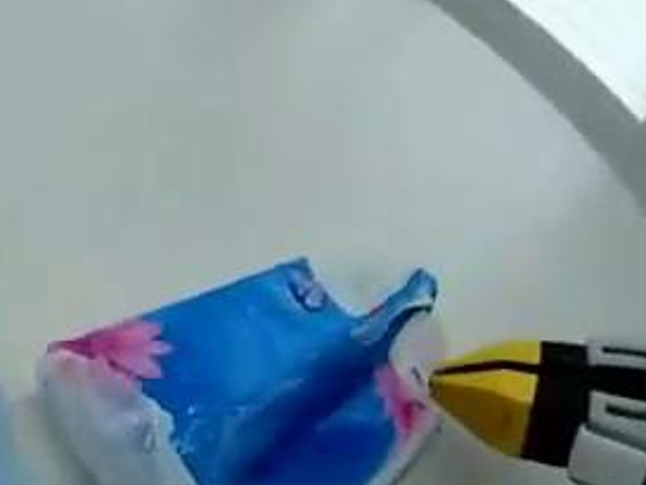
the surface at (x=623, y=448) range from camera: 140 mm
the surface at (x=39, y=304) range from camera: 165 mm
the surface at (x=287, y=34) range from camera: 436 mm
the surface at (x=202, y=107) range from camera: 294 mm
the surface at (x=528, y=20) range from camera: 1709 mm
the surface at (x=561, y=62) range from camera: 1670 mm
